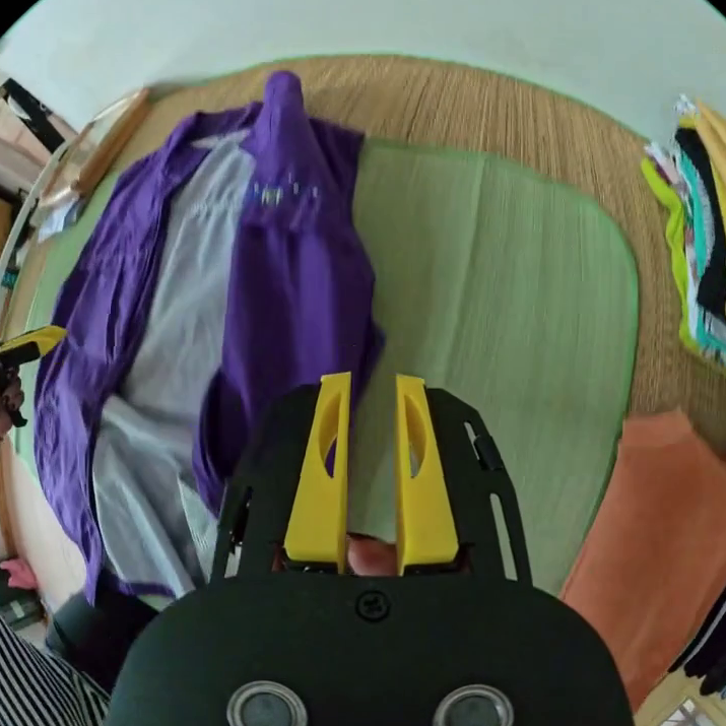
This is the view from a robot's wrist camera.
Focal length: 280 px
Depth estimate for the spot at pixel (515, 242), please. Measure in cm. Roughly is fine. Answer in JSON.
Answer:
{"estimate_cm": 28}
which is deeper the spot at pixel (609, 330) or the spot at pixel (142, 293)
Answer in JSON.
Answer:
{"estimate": "spot at pixel (142, 293)"}
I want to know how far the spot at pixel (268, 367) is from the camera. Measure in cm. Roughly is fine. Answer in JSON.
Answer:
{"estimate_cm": 25}
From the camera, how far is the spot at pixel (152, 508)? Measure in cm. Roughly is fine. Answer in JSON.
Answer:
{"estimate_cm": 28}
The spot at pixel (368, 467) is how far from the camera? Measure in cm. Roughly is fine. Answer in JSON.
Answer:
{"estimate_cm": 27}
